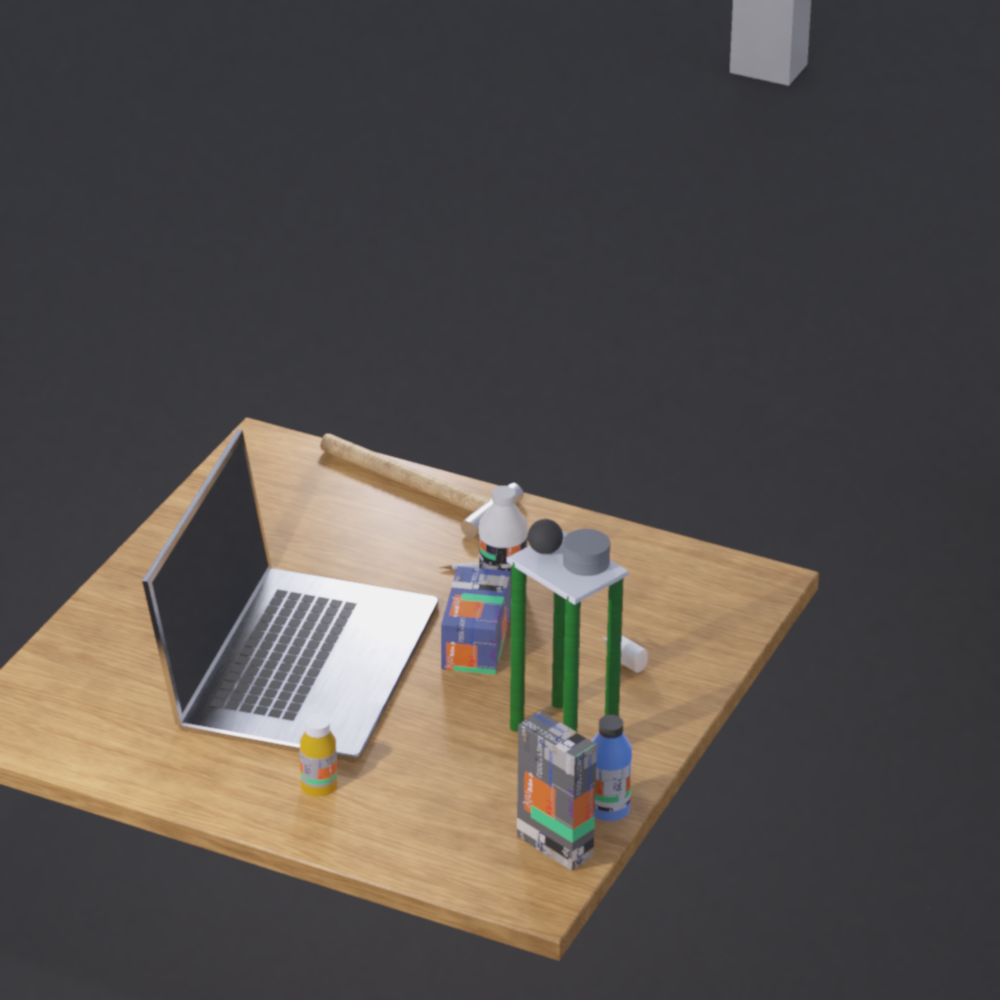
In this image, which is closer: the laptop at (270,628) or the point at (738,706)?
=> The laptop at (270,628) is closest.
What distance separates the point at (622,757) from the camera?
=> 4.54 m, roughly.
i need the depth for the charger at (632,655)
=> The camera is 4.82 m from the charger at (632,655).
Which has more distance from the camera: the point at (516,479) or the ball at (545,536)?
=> The point at (516,479), I'd say.
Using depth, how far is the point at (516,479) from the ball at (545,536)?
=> Around 1.92 m, point to point.
